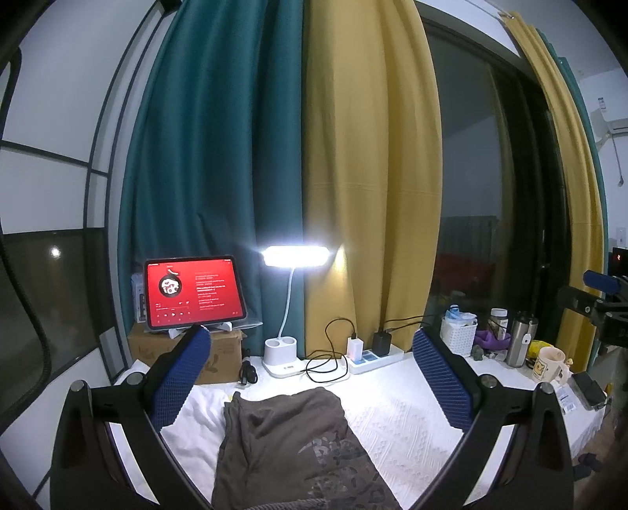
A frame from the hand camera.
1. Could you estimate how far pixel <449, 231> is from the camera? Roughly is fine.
107 cm
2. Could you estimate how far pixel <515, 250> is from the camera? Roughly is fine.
95 cm
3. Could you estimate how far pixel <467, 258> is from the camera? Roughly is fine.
104 cm
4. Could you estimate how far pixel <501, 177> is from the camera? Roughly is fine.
96 cm
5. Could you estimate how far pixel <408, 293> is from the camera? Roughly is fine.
64 cm
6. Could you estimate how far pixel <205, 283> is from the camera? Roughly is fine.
53 cm
